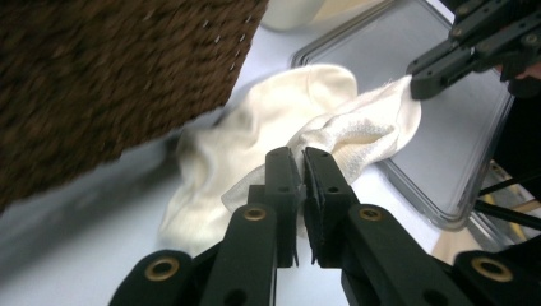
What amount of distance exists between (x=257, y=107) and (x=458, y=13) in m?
0.169

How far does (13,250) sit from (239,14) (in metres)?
0.145

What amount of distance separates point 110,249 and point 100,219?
0.016m

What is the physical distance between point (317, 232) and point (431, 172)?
0.208 metres

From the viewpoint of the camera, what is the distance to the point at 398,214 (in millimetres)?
211

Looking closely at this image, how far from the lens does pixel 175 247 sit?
14.5 cm

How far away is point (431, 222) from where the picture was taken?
219mm

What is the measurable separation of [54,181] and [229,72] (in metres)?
0.103

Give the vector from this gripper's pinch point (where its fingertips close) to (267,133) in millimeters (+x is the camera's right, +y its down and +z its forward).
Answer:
(-12, -21, 77)

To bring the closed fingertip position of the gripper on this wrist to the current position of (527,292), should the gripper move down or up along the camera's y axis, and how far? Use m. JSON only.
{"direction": "down", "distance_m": 0.017}

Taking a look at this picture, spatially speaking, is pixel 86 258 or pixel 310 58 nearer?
pixel 86 258

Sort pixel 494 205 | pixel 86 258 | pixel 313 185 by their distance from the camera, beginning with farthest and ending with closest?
pixel 494 205 > pixel 86 258 > pixel 313 185

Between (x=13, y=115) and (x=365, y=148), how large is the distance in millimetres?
146

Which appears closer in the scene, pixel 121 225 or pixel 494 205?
pixel 121 225

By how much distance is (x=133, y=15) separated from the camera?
8.5cm

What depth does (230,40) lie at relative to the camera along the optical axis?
13.4 cm

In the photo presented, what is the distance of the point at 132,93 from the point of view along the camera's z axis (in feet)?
0.399

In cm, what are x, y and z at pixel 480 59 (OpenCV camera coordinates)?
(13.9, -6.2, 18.3)

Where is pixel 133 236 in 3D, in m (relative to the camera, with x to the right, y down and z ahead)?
(-0.071, 0.043, 0.142)

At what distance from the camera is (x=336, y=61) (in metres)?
0.263

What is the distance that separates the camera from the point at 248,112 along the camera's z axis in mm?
186

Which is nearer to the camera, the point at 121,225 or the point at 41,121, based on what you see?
the point at 41,121

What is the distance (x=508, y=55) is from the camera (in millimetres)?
176

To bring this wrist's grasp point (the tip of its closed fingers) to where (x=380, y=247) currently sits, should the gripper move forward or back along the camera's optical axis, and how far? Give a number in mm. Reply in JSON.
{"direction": "back", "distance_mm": 55}

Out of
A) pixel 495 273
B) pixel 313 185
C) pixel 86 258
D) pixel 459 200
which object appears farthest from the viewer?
pixel 459 200

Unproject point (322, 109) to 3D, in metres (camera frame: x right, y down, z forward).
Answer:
(0.040, -0.034, 0.216)

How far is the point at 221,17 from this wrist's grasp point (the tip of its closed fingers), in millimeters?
70
